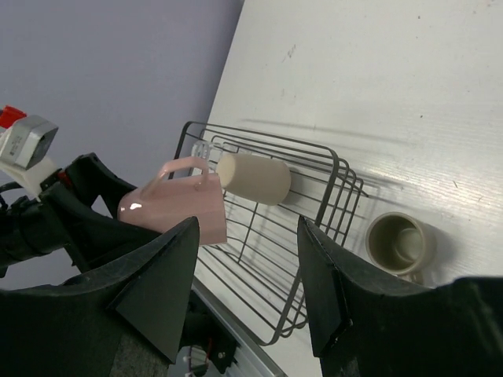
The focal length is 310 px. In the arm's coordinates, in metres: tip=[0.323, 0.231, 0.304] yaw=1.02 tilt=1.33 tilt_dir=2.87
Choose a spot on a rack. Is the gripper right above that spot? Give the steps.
Rack: pixel (259, 259)
Spot straight below the gripper: (458, 262)
Error right in the picture: about -0.317 m
Error up in the picture: about 0.025 m
Picture right, in the arm's axes = (cos(yaw), sin(yaw)) = (cos(1.02), sin(1.02)) = (0.523, 0.852)
Picture up, in the arm's axes = (-sin(yaw), cos(yaw)) = (-0.852, 0.523)
Move = error right * picture right + error up * picture up = -0.317 * (0.523, 0.852) + 0.025 * (-0.852, 0.523) = (-0.187, -0.257) m
Goal = tip + move = (0.323, 0.231) + (-0.187, -0.257) = (0.136, -0.026) m
Distance to move = sqrt((-0.187)^2 + (-0.257)^2) = 0.318 m
Lined up (within 0.02 m)? 0.318 >= 0.02, so no
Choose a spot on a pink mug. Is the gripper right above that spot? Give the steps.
Pink mug: pixel (156, 207)
Spot straight below the gripper: (458, 262)
Error right in the picture: about -0.183 m
Error up in the picture: about 0.050 m
Picture right, in the arm's axes = (cos(yaw), sin(yaw)) = (cos(1.02), sin(1.02)) = (0.523, 0.852)
Picture up, in the arm's axes = (-sin(yaw), cos(yaw)) = (-0.852, 0.523)
Move = error right * picture right + error up * picture up = -0.183 * (0.523, 0.852) + 0.050 * (-0.852, 0.523) = (-0.138, -0.130) m
Goal = tip + move = (0.323, 0.231) + (-0.138, -0.130) = (0.185, 0.101) m
Distance to move = sqrt((-0.138)^2 + (-0.130)^2) = 0.190 m
Lined up (within 0.02 m)? 0.190 >= 0.02, so no
